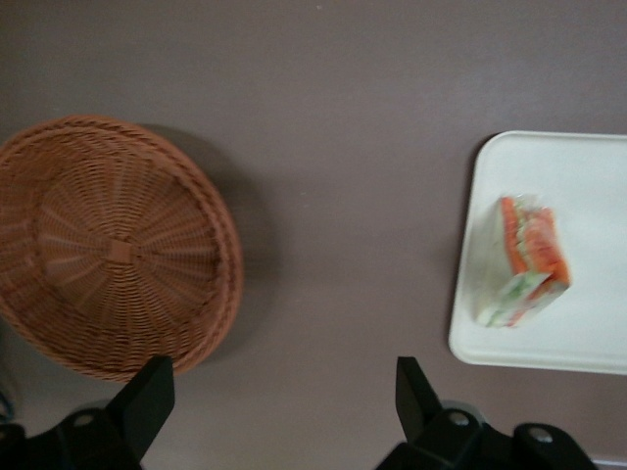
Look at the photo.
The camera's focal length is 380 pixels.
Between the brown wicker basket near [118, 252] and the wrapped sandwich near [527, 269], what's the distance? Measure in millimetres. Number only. 432
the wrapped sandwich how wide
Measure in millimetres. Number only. 83
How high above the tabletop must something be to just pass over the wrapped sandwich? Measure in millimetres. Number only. 83
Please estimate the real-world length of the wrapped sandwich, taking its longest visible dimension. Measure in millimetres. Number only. 134
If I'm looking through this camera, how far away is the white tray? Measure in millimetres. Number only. 390
